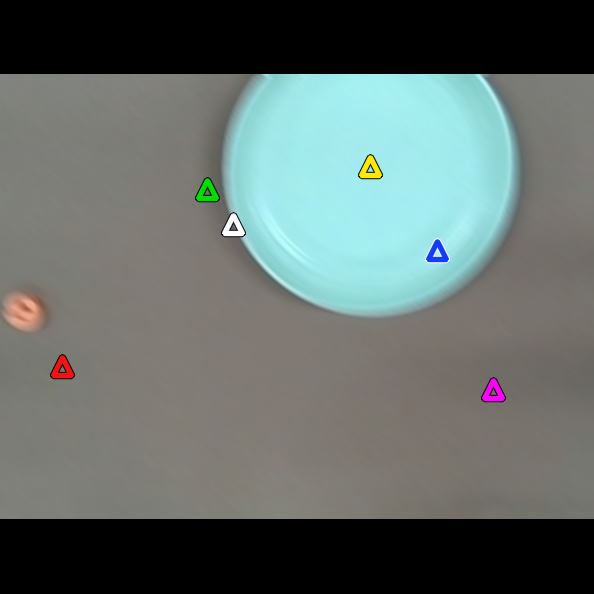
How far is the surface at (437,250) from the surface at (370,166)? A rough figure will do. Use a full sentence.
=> The distance from the surface at (437,250) to the surface at (370,166) is 0.08 m.
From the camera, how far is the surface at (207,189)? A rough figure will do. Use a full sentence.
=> The depth of the surface at (207,189) is 0.56 m.
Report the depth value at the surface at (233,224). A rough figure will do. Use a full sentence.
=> The surface at (233,224) sits 0.56 m from the camera.
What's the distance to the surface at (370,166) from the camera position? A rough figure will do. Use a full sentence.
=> The surface at (370,166) has a depth from the camera of 0.54 m.
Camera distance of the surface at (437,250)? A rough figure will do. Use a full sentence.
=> Measured from the camera, the surface at (437,250) is 0.55 m away.
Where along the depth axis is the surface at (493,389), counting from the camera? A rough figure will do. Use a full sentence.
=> The surface at (493,389) is at a depth of 0.59 m.
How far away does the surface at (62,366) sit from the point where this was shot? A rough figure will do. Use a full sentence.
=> The surface at (62,366) sits 0.61 m from the camera.
